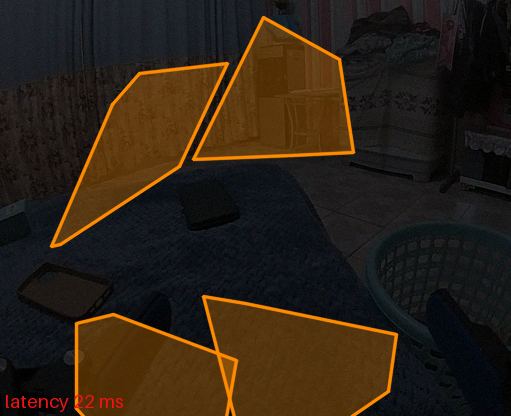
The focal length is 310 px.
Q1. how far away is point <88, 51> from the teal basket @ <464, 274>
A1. 2.73 meters

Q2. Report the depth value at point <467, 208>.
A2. 1.48 meters

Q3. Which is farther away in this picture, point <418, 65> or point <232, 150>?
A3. point <232, 150>

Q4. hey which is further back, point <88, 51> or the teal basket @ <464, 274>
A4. point <88, 51>

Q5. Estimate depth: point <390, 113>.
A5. 1.90 meters

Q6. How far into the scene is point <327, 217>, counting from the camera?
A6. 1.56 meters

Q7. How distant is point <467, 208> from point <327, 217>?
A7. 0.84 meters

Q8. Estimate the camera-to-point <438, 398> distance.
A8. 0.17 meters

